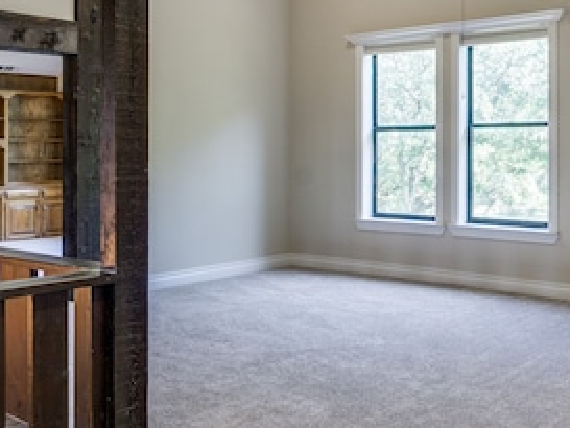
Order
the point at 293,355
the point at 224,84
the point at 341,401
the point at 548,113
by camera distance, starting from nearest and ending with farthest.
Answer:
the point at 341,401 < the point at 293,355 < the point at 548,113 < the point at 224,84

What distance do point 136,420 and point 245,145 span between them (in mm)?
5033

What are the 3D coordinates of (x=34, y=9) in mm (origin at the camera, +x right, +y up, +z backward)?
(-1994, 1650, -6242)

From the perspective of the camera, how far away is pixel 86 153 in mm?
6543

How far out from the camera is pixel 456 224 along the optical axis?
7.14 m

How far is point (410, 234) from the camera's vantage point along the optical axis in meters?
7.51

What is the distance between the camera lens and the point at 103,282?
3.10 m

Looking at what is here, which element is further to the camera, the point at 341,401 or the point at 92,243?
the point at 92,243

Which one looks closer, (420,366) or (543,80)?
(420,366)

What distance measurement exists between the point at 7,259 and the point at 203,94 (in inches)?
179

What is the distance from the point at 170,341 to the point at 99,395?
224 centimetres

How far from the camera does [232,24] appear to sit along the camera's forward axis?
25.5 ft

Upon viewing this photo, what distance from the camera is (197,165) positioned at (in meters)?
7.56

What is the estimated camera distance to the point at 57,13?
6.40 m

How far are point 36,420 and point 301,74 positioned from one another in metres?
5.91

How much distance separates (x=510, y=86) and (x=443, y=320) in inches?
93.4

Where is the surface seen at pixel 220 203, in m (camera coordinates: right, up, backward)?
(-0.64, 0.11, -7.78)

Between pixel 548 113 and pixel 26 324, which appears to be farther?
pixel 548 113

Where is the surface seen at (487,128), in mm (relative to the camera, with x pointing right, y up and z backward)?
(1895, 802, -6920)

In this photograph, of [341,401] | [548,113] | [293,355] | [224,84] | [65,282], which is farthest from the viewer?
[224,84]

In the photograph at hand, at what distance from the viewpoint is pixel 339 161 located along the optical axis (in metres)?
8.02

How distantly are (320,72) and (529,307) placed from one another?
346 centimetres

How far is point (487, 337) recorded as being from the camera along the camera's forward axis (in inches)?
206
